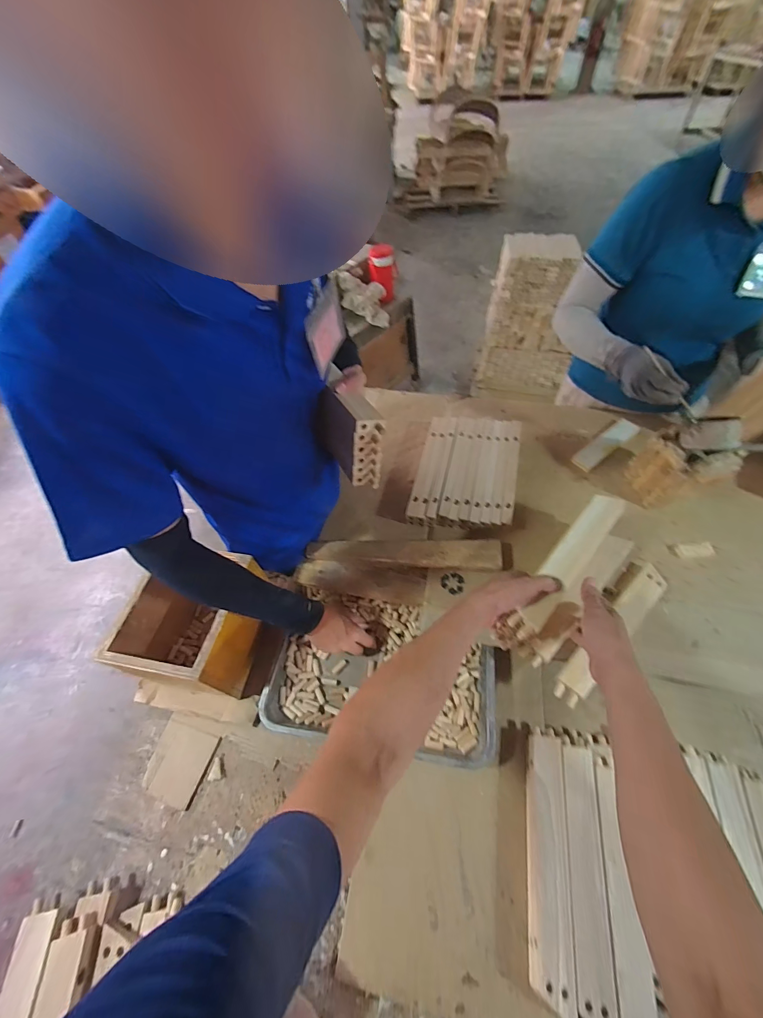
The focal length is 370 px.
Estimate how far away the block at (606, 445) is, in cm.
85.7
